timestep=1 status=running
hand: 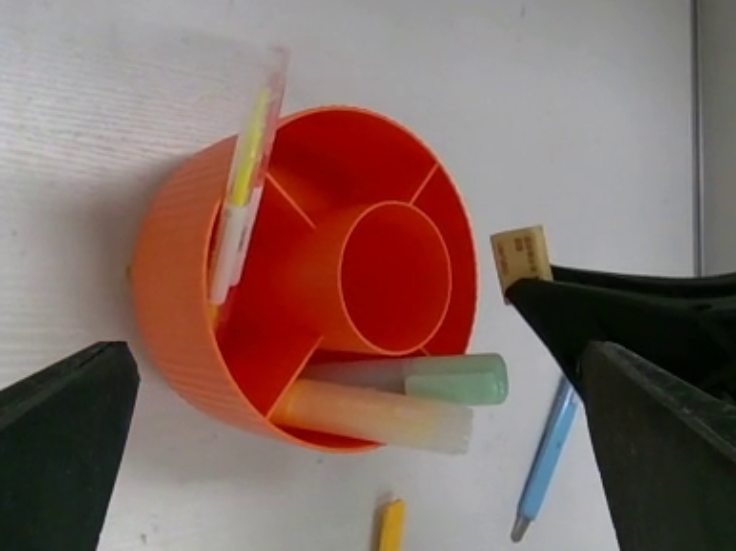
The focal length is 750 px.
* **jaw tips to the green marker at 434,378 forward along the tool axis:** 9.1 cm
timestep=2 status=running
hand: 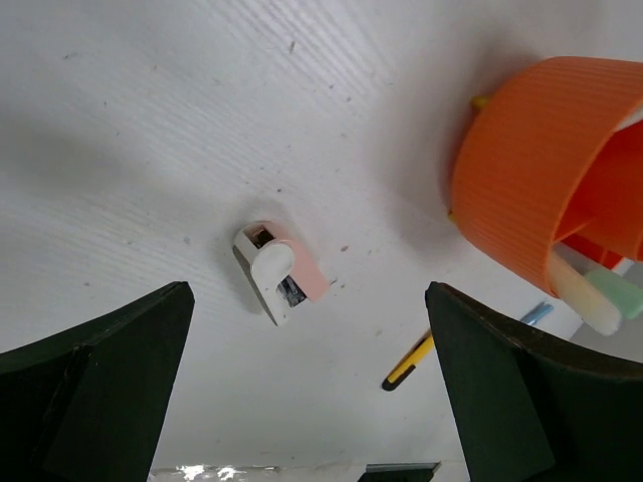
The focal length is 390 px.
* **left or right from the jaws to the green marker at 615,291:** right
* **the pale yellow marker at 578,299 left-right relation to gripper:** right
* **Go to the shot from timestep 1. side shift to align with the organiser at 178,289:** 7.5 cm to the left
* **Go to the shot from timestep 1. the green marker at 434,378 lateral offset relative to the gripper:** 2.7 cm to the right
